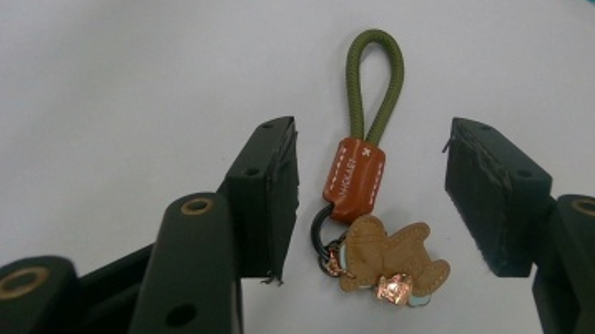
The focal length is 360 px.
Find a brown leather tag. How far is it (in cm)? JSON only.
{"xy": [351, 188], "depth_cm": 17.1}
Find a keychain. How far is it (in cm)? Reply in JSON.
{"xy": [381, 261], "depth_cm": 16.5}
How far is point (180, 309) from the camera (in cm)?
5.2
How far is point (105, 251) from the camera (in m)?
0.156
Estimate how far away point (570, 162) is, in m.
0.212
